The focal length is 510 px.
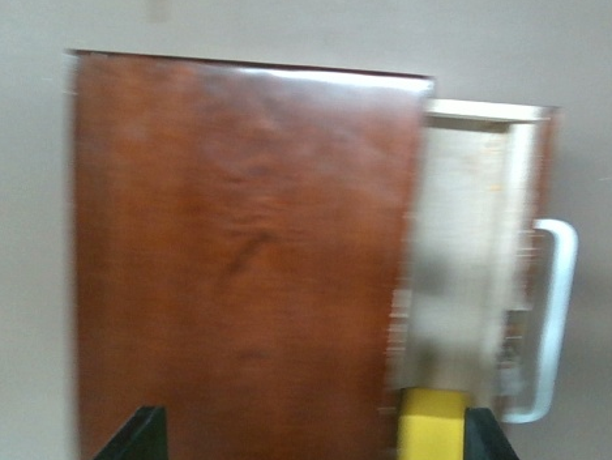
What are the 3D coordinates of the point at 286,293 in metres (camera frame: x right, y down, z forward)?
(-0.013, 0.045, 0.362)

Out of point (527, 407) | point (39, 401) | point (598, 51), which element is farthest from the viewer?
point (39, 401)

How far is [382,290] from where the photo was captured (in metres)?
0.343

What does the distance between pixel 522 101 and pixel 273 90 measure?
28.1 centimetres

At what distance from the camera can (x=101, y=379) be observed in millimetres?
419

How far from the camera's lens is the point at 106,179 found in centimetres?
38.7

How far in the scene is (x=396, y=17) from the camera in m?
0.507

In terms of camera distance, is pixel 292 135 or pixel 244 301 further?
pixel 244 301

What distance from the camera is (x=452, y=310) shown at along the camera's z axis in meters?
0.408

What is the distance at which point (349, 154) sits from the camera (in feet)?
1.096

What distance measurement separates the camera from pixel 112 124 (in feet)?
1.240

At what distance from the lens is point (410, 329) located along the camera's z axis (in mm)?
420

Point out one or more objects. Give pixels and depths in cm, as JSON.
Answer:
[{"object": "yellow block", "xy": [432, 433], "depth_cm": 38.7}]

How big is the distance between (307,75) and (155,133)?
11.8 centimetres

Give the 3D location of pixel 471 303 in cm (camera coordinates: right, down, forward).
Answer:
(13.5, 6.0, 40.4)

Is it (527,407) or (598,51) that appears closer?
(527,407)

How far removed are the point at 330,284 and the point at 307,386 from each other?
0.080 metres

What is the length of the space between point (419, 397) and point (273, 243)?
0.181m
